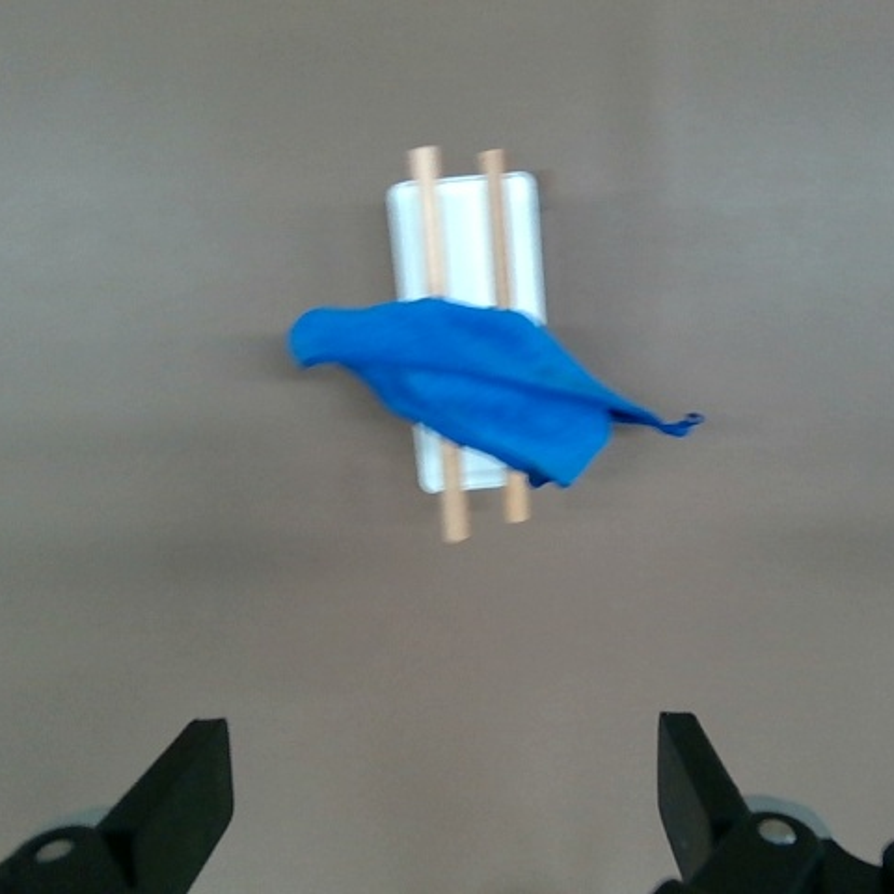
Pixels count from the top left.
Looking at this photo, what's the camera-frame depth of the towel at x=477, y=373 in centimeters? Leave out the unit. 42.0
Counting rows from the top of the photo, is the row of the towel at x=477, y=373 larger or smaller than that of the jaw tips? smaller
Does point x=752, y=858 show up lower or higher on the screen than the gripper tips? lower
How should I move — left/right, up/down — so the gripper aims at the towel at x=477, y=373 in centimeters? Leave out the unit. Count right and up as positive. (0.1, 8.7)
